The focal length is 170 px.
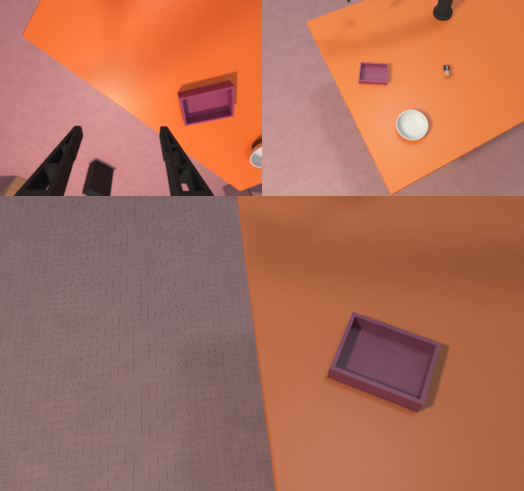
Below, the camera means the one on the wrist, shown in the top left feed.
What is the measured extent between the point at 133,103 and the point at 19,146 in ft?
5.179

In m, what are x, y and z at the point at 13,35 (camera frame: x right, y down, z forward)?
(-0.672, -0.359, 0.992)

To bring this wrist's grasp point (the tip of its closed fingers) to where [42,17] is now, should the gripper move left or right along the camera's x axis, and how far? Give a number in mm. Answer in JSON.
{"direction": "left", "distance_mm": 154}

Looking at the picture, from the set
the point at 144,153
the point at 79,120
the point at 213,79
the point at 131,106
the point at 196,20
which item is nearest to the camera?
the point at 196,20

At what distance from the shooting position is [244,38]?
1.083 ft

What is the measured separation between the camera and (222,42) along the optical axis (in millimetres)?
336

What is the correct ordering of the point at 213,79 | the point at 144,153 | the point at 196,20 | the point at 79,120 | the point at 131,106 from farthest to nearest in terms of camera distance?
the point at 144,153 → the point at 79,120 → the point at 131,106 → the point at 213,79 → the point at 196,20

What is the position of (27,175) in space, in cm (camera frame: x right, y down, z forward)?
(-109.8, 82.5, 183.9)

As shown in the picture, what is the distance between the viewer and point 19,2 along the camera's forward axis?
89.6 centimetres

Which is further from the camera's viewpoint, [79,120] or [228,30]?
[79,120]

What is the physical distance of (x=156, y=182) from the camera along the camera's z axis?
183.0 centimetres

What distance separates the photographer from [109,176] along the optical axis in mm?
1625

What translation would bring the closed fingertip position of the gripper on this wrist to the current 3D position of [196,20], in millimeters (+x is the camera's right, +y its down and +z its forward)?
(127, -170, 155)

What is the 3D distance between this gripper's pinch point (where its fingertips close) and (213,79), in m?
0.301

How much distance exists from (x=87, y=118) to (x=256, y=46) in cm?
118.8

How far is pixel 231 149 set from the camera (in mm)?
512

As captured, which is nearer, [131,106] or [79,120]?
[131,106]

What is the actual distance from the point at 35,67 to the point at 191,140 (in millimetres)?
1040

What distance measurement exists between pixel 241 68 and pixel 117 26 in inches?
10.56

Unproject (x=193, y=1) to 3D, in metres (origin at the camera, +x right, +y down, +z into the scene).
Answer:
(0.107, -0.166, 0.297)

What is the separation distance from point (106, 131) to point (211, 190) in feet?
4.502

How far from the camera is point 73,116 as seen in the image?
133.4 centimetres

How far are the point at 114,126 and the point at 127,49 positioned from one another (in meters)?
1.082

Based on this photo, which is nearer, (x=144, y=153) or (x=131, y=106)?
(x=131, y=106)

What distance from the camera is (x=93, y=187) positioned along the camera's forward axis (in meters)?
1.441

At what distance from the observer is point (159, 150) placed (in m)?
1.531

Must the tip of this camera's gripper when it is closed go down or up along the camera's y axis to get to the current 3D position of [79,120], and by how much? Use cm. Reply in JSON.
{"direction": "down", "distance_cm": 14.3}
